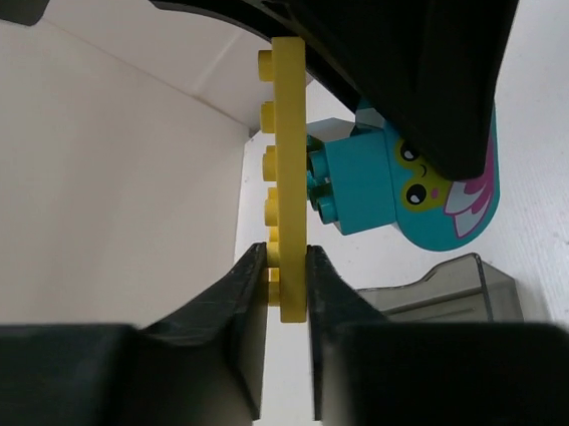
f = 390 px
Measured point to point, the surface at (x=38, y=182) and the surface at (x=80, y=191) are 55 mm apart.
The distance from the camera to the surface at (x=38, y=182) comes out to 566 mm.
The scene depth at the surface at (x=385, y=12) is 100 mm.
From the lens, the surface at (x=559, y=271) is about 292 mm away.
The Euclidean distance from the surface at (x=401, y=103) to the surface at (x=394, y=2) measures 26 mm.
The direct distance between the surface at (x=385, y=12) and the surface at (x=16, y=59) works out to 707 mm.
Relative to the camera, the surface at (x=401, y=103) sits at a depth of 110 mm.
